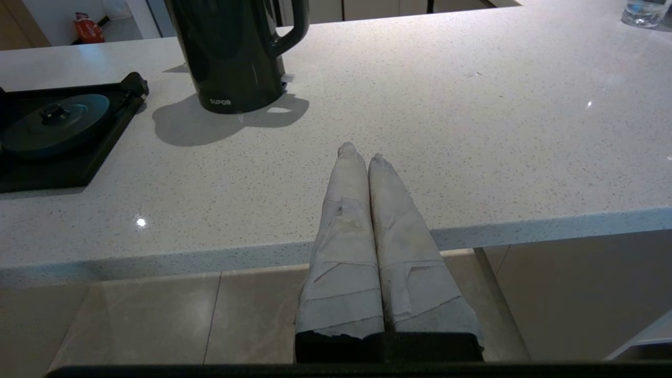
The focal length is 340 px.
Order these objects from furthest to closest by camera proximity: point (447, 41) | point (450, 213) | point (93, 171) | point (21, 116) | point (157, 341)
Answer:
point (157, 341) → point (447, 41) → point (21, 116) → point (93, 171) → point (450, 213)

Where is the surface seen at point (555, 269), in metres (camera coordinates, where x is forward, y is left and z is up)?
(0.793, -0.521, -0.189)

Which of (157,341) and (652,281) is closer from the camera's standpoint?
(652,281)

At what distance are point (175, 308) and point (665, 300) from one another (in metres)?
1.323

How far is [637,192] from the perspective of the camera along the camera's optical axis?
0.323m

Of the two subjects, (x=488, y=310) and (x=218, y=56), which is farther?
(x=488, y=310)

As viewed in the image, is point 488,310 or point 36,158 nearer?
point 36,158

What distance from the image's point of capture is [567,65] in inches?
20.24

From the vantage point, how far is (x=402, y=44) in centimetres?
60.2

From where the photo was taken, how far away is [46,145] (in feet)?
1.308

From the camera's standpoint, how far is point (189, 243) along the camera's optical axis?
1.002 ft

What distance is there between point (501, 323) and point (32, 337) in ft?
4.946

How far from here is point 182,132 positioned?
0.429 m

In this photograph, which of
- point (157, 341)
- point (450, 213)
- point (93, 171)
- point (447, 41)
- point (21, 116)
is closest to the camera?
point (450, 213)

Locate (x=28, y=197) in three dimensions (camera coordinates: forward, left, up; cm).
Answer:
(35.7, 32.9, -0.7)

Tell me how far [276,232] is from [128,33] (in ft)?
12.238

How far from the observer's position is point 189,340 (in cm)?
113.4

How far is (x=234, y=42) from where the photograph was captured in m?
0.427

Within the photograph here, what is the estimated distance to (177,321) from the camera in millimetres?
1183

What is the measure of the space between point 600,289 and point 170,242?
76.2cm

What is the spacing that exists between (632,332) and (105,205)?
823mm

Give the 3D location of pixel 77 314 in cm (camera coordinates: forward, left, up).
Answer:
(118.5, 91.8, -44.2)

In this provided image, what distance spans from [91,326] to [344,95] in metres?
1.244
